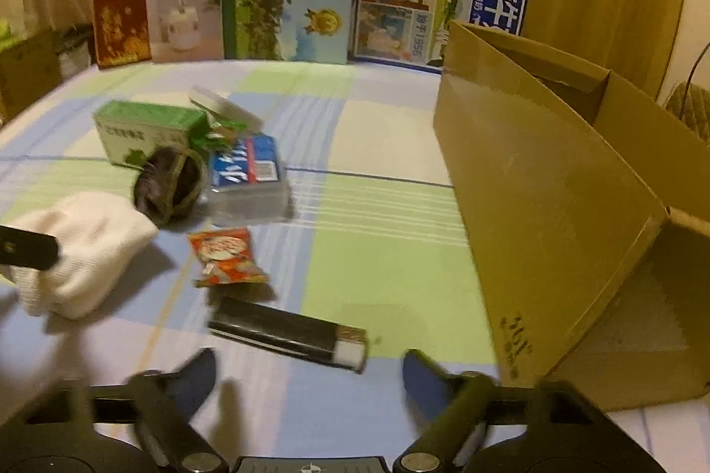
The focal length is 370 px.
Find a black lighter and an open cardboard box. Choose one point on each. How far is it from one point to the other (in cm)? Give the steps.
Black lighter: at (286, 335), depth ≈ 18.3 cm
Open cardboard box: at (536, 180), depth ≈ 14.9 cm
Gap in the image plane ≈ 13.9 cm
Depth gap = 18.3 - 14.9 = 3.4 cm
Distance = √(gap in the image plane² + depth gap²) = √(13.9² + 3.4²) = 14.3 cm
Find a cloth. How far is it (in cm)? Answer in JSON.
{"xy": [82, 255], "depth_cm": 17.7}
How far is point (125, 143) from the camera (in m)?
0.290
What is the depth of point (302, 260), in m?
0.234
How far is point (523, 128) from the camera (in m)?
0.160
